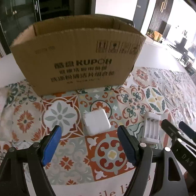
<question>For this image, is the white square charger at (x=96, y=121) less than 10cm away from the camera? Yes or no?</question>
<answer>No</answer>
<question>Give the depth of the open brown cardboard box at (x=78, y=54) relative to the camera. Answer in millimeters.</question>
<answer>134mm</answer>
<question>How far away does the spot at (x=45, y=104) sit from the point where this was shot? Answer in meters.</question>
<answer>0.196m</answer>
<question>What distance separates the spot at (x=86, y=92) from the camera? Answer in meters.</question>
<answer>0.227m</answer>
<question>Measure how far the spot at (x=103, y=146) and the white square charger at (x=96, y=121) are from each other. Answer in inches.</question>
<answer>2.2in</answer>
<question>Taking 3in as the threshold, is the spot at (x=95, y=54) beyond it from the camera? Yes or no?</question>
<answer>Yes</answer>
